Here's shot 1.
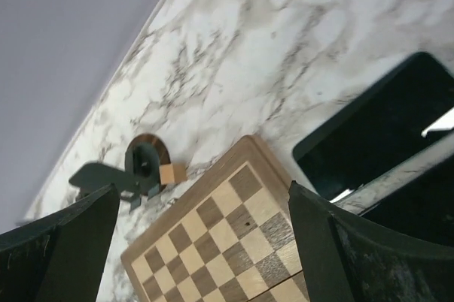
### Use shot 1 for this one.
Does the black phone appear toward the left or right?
Right

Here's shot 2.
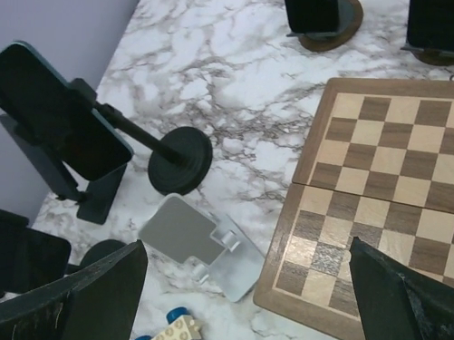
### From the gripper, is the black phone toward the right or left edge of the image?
Right

